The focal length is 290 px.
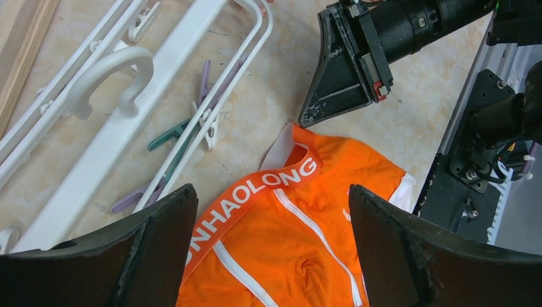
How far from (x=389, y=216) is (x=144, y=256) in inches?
3.25

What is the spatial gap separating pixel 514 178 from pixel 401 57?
318 millimetres

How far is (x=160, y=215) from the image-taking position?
0.102m

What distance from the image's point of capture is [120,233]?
0.084 m

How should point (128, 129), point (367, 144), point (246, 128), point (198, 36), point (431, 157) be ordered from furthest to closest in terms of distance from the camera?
point (431, 157)
point (367, 144)
point (246, 128)
point (198, 36)
point (128, 129)

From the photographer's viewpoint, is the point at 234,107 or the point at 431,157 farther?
the point at 431,157

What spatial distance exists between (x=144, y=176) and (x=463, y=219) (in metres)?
0.408

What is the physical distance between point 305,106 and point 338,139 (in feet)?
0.236

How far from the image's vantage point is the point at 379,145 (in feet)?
1.235

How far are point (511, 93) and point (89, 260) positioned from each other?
1.954 feet

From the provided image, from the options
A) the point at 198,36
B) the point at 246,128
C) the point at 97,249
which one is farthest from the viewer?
the point at 246,128

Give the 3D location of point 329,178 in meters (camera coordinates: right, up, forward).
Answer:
(0.070, -0.029, 0.340)

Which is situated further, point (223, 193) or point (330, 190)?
point (330, 190)

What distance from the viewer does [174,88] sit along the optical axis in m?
0.312

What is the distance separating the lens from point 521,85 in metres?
0.480

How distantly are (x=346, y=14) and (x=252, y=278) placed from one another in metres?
0.251

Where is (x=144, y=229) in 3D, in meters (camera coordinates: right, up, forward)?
(-0.040, -0.024, 0.090)

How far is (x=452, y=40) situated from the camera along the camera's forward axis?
45.7 centimetres

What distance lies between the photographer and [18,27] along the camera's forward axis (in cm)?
24.5

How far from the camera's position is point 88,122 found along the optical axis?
0.921 ft

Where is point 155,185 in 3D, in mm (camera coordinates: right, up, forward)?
(-104, -29, 257)

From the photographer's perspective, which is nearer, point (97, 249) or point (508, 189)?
point (97, 249)

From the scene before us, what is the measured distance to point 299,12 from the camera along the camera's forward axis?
1.246ft
